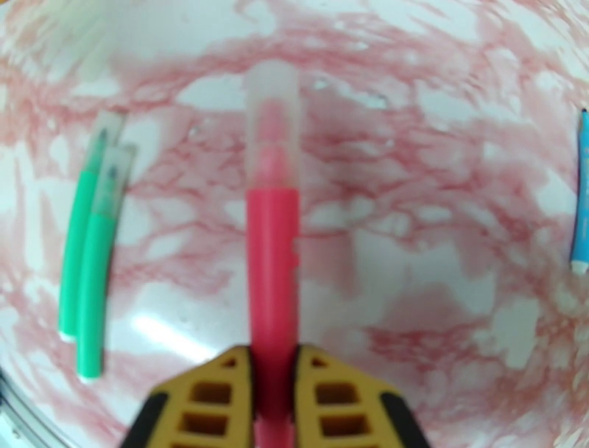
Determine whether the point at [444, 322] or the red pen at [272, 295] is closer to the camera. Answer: The red pen at [272, 295]
